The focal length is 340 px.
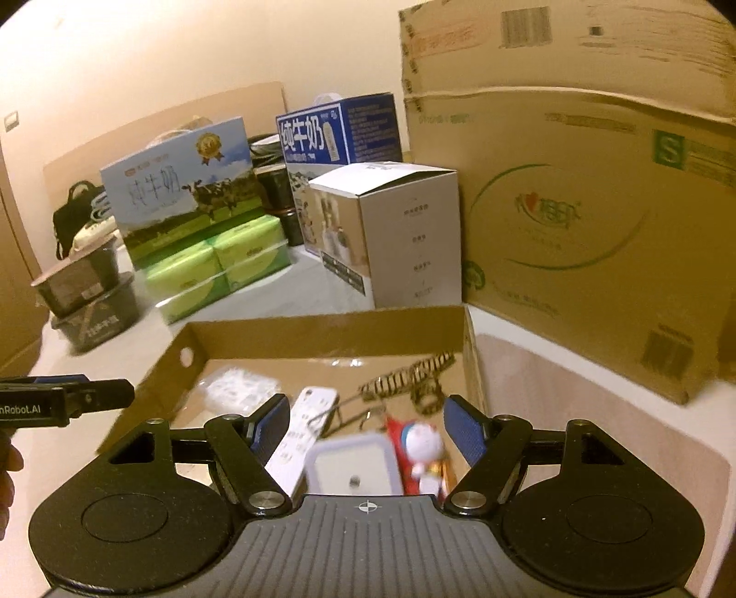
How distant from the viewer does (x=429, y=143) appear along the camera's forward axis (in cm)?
37.3

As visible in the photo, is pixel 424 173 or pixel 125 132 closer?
pixel 424 173

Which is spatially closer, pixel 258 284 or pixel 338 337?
pixel 338 337

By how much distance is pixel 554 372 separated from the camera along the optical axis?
12.82 inches

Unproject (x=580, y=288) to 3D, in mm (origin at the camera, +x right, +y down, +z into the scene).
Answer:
(216, -31, 301)

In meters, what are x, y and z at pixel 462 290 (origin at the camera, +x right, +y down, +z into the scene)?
(0.128, -0.038, 0.454)

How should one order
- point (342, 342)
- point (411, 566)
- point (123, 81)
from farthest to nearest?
point (123, 81), point (342, 342), point (411, 566)

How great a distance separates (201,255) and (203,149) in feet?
0.62

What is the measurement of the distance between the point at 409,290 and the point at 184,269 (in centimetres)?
37.3

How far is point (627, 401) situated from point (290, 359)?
383 millimetres

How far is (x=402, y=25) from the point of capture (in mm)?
312

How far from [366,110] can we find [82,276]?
553 mm

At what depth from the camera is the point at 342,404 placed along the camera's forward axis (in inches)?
13.34

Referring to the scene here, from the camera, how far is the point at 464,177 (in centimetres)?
35.6

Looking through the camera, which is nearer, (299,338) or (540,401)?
(540,401)

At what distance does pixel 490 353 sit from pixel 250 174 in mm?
507

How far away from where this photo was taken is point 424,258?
1.250ft

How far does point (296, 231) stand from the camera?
2.271 feet

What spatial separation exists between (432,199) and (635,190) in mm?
212

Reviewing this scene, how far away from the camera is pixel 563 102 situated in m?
0.22

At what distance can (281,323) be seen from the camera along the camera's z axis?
14.82 inches

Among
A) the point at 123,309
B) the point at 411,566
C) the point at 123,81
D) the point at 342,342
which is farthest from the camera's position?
the point at 123,81

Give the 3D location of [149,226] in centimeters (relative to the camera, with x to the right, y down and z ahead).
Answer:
(-38.0, -16.1, 49.7)
